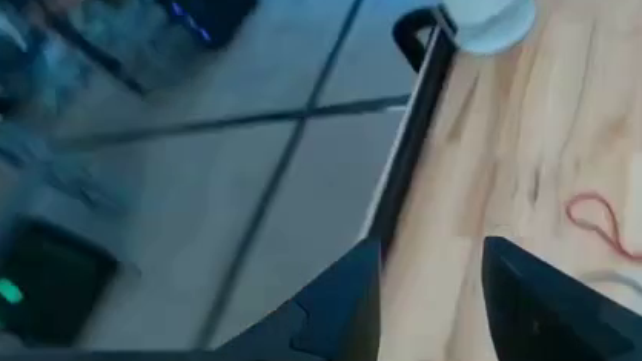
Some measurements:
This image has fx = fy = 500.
Q: Is the spot at (223, 145) or is the spot at (95, 163) the farther one from the camera?
A: the spot at (95, 163)
Q: What's the distance from my viewpoint to the spot at (401, 2)? A rough figure will do.
A: approximately 8 ft
Q: From this vantage point, how far off is the spot at (248, 315)? A rough figure will do.
A: approximately 6 ft
Q: Give the 3D distance separating the spot at (297, 275) and the spot at (269, 17). A rough figure will do.
A: approximately 7 ft
Q: Estimate the distance between the camera and the spot at (269, 17). A rough figure will do.
A: approximately 11 ft
Q: Compute the depth of the spot at (297, 275) in camera coordinates. A rough figure will do.
A: approximately 6 ft
Q: Less than 0.3 ft from the camera: is that where the spot at (621, 324) is?
A: yes
